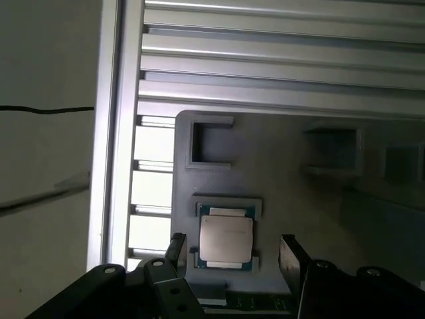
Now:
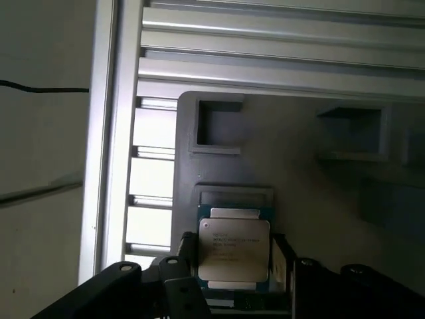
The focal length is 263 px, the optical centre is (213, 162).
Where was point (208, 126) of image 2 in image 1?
[203, 142]
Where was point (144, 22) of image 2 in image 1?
[143, 47]
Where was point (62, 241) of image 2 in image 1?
[67, 243]
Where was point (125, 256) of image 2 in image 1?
[128, 260]
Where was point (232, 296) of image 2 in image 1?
[224, 296]
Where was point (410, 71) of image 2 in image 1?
[388, 90]
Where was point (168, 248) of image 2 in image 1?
[164, 252]
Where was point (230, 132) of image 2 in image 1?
[222, 148]
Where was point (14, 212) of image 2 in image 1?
[21, 214]
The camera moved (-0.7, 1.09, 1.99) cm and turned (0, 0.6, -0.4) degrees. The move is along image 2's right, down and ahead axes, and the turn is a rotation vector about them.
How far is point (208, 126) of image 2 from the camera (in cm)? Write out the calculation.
In image 1: (203, 142)
Lens distortion: small
Without the rotation = (203, 142) rotated by (0, -0.6, 0.4) degrees = (200, 142)
Disparity in y = 142 - 126 = 16 px
Pixels from centre = 142 - 162 = -20 px
Depth = (focal length * move down - pixels from centre * move ahead) / disparity = (263 * 1.09 - (-20) * 1.99) / 16 = (286.67 - (-39.8)) / 16 = 326.47 / 16 = 20.4 cm
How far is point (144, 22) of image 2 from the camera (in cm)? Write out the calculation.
In image 1: (143, 47)
Lens distortion: small
Without the rotation = (143, 47) rotated by (0, -0.6, 0.4) degrees = (141, 46)
Disparity in y = 46 - 22 = 24 px
Pixels from centre = 46 - 162 = -116 px
Depth = (focal length * move down - pixels from centre * move ahead) / disparity = (263 * 1.09 - (-116) * 1.99) / 24 = (286.67 - (-230.84)) / 24 = 517.51 / 24 = 21.6 cm
